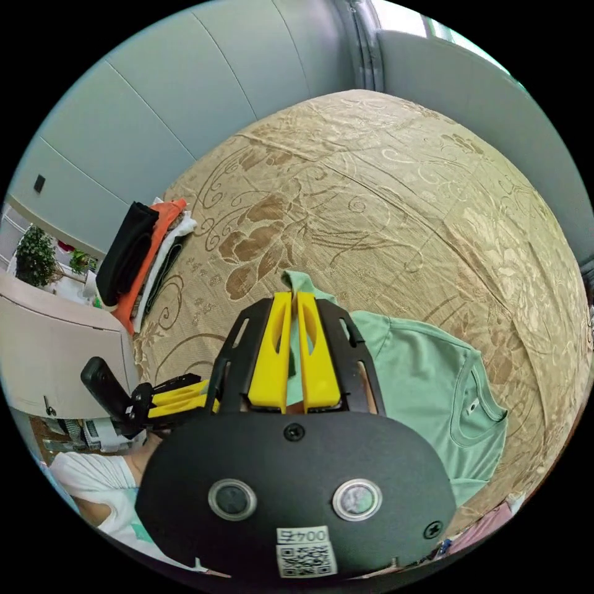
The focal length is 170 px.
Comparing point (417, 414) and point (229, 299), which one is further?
point (229, 299)

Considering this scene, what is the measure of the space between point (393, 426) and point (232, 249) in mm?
387

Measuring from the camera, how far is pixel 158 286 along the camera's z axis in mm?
393

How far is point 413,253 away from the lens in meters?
0.256

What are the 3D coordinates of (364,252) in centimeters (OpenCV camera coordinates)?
(11.3, -8.6, 27.9)

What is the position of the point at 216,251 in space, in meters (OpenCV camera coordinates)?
(-0.188, -0.116, 0.362)

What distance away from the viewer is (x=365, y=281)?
269 millimetres

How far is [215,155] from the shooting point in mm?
473

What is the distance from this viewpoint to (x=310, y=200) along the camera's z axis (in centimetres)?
32.6

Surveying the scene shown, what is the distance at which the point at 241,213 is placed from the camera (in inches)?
14.37

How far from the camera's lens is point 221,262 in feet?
1.153

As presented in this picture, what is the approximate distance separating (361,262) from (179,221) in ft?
1.541

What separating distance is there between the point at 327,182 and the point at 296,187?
0.072 m

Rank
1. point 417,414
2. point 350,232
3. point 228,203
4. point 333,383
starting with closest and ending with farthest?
point 333,383, point 417,414, point 350,232, point 228,203

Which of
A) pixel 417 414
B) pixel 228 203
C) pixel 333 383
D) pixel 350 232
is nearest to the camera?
pixel 333 383

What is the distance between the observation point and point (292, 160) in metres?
0.366

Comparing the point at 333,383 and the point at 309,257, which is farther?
the point at 309,257

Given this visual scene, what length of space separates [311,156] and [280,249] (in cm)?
29.0

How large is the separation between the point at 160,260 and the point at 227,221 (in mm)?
207

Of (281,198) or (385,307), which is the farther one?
(281,198)

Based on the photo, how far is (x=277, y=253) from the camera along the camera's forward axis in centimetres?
31.9

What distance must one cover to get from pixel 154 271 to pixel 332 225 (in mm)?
454

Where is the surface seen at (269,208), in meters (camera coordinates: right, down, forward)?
(-0.065, -0.207, 0.347)
